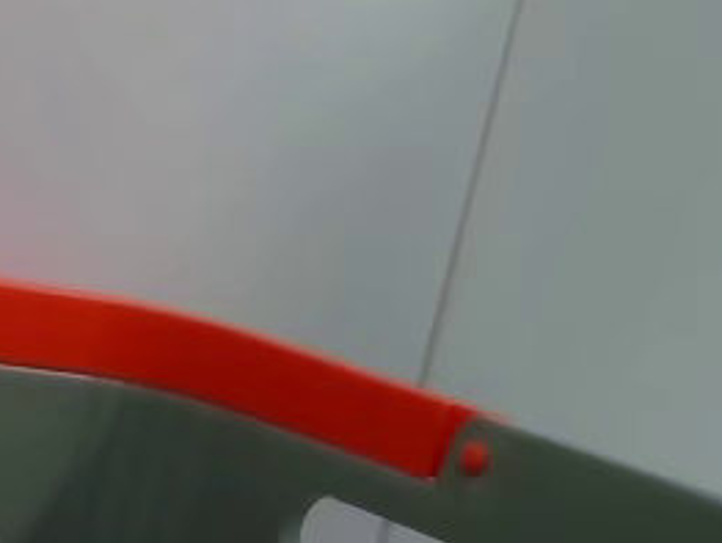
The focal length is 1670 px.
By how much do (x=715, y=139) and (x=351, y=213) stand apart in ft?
0.933

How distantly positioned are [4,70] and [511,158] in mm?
260

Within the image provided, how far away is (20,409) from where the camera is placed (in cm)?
49.5

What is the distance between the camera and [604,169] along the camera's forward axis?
2.489 ft

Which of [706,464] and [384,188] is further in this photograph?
[706,464]

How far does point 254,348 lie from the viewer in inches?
20.05

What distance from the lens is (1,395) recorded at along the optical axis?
490 mm

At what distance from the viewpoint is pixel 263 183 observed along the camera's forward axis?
0.588 metres

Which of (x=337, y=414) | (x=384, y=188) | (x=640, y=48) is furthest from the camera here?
(x=640, y=48)

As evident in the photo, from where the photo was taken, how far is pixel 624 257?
0.794 meters

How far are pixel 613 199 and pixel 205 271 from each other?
261 millimetres

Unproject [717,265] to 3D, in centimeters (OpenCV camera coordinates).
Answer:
(18.9, -0.3, 87.7)

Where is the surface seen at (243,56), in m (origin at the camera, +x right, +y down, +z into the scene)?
(-0.039, -0.072, 0.567)

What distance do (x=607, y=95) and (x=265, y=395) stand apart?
0.990 ft

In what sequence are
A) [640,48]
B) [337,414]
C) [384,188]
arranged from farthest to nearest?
[640,48]
[384,188]
[337,414]

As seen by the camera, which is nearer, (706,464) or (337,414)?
(337,414)

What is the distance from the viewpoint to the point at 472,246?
690 millimetres

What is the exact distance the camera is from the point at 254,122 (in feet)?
1.895

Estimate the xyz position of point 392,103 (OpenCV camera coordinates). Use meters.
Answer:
(0.012, -0.063, 0.630)

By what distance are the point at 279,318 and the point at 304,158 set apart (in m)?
0.058

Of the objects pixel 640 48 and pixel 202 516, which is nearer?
pixel 202 516

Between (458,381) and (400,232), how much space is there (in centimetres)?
8.2

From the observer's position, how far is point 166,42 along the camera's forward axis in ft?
1.774
